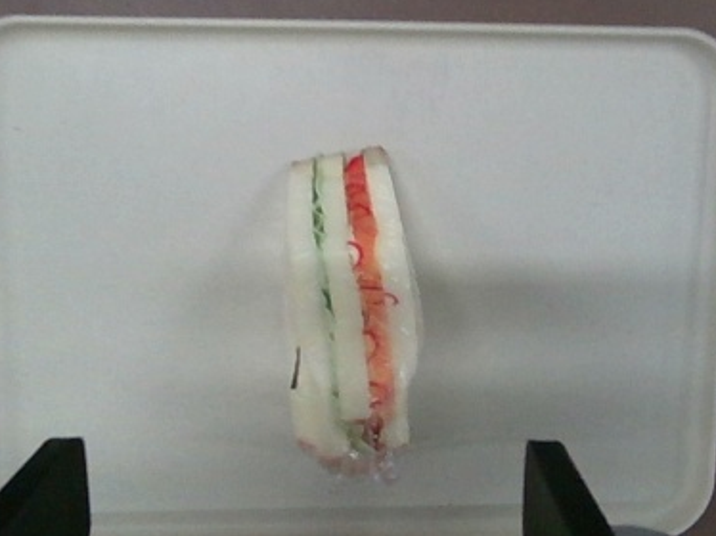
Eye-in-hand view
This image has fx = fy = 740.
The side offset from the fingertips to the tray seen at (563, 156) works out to 11.1 centimetres right.
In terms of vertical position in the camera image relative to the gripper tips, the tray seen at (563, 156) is further up.
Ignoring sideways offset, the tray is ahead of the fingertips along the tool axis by 21.6 centimetres.
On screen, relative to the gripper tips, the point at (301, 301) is higher.
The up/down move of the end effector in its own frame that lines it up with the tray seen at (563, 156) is 4.6 centimetres up.
